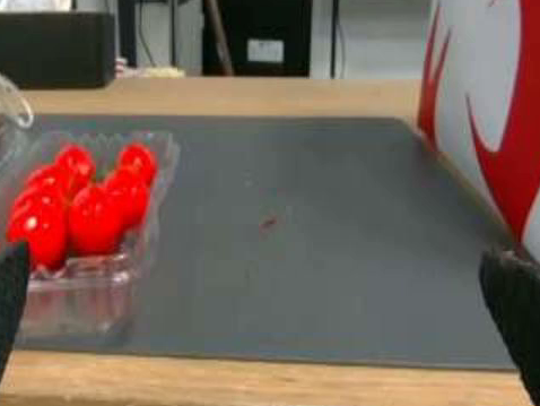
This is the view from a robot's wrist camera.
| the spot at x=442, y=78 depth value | 17.8 inches |
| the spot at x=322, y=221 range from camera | 14.0 inches |
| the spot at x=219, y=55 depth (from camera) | 105.5 inches |
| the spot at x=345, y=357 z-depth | 9.1 inches |
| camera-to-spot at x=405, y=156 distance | 19.1 inches |
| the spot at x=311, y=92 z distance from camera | 29.3 inches |
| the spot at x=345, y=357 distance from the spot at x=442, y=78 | 10.7 inches |
